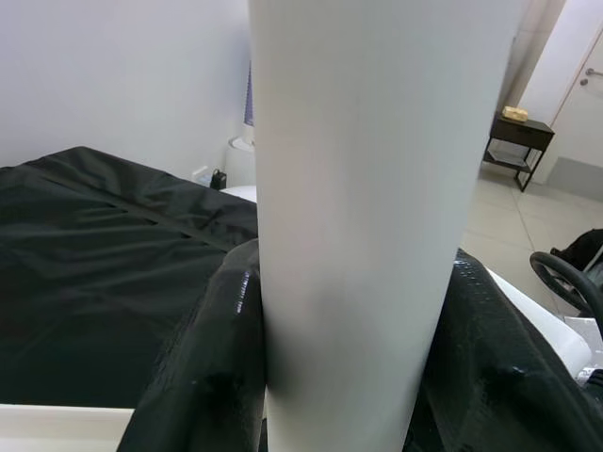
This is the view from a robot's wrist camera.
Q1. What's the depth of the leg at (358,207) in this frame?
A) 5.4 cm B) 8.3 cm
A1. A

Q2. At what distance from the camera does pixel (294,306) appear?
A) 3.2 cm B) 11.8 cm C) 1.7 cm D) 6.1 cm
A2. D

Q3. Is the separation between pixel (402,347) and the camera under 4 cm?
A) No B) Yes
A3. A

